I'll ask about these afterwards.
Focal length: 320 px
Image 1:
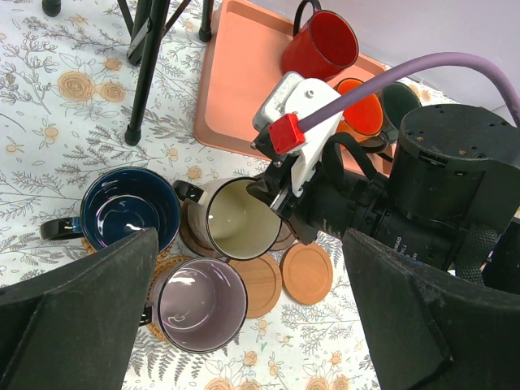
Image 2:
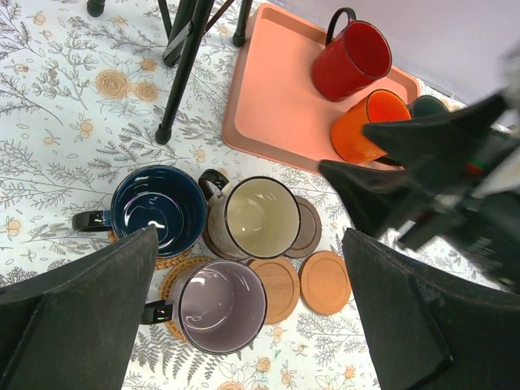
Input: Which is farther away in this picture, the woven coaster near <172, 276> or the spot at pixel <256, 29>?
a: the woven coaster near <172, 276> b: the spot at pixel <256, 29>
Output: b
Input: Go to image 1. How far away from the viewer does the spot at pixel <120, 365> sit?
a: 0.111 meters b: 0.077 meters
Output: a
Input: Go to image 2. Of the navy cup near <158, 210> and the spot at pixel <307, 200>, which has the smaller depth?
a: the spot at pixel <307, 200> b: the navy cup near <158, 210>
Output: b
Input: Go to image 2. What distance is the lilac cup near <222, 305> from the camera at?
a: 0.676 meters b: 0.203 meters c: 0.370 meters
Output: c
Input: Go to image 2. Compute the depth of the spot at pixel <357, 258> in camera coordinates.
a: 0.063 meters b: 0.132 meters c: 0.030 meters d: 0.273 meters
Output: b
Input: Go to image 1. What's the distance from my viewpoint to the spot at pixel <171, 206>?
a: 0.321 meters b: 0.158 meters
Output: a
